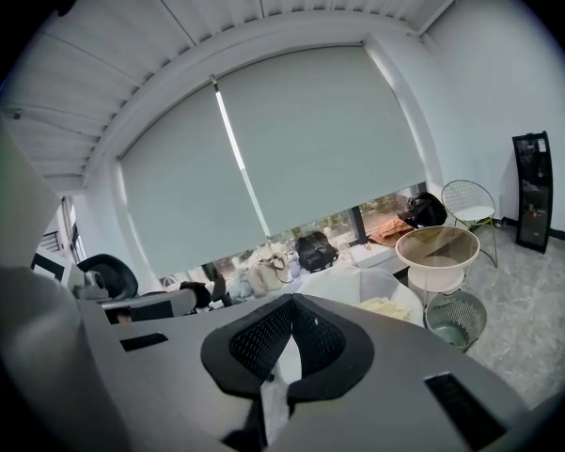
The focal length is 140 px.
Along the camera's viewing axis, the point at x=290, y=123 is one hundred five centimetres out.
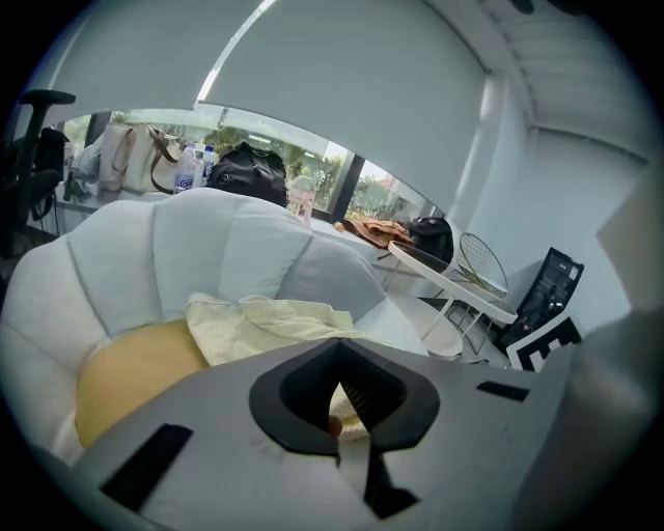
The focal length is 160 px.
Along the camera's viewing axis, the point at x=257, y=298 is twenty-nine centimetres out.
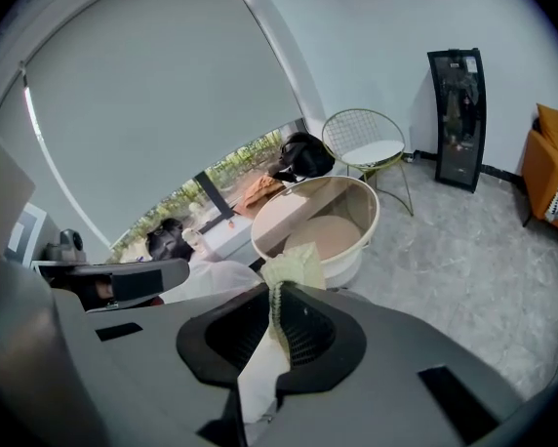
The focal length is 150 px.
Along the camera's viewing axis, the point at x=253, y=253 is one hundred two centimetres out.
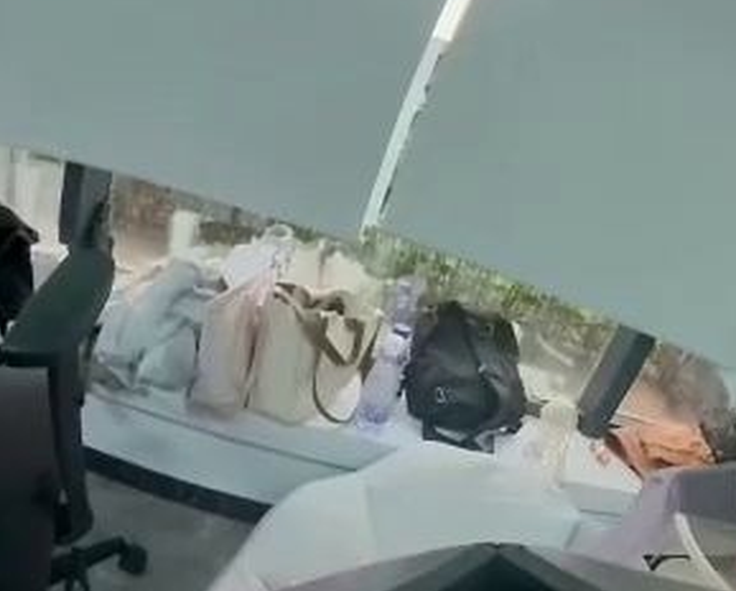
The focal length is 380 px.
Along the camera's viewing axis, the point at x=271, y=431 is eighty-two centimetres out.
